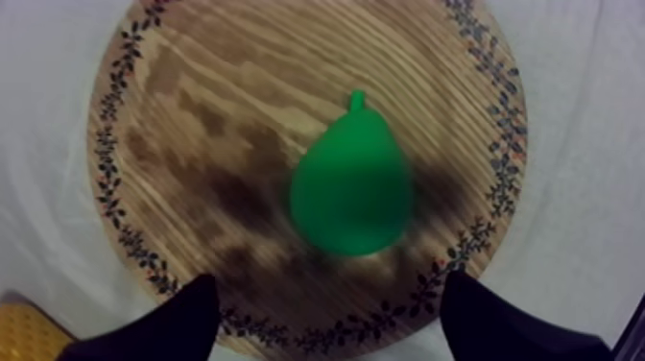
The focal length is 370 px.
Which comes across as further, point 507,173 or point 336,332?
point 336,332

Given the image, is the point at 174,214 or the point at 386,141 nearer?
the point at 386,141

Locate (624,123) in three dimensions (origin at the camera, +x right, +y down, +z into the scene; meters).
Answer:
(0.241, -0.048, 0.221)

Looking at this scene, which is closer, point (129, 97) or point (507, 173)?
point (507, 173)

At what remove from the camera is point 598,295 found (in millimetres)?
242

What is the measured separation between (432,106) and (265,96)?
0.12m

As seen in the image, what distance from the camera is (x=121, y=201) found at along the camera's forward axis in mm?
282

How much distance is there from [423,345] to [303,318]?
0.10 m

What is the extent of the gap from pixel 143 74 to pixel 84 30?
105 mm

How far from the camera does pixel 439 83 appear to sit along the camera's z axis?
0.775ft

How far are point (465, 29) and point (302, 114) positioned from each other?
0.13 meters

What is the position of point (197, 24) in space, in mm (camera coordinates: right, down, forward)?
(-97, -124, 259)

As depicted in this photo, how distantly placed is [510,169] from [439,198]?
56mm

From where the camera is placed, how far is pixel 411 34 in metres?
0.23

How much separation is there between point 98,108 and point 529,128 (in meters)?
0.34

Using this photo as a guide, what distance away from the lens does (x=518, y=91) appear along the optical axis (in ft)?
0.74

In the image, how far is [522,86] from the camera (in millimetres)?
226

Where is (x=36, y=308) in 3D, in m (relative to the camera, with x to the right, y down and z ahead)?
(-0.342, 0.150, 0.329)

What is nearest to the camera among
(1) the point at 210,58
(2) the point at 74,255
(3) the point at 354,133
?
(3) the point at 354,133

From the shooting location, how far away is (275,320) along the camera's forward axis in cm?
27.7

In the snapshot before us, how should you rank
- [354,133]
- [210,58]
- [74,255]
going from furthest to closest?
1. [74,255]
2. [210,58]
3. [354,133]

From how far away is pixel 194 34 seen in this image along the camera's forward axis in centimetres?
26.0

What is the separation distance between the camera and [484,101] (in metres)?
0.23
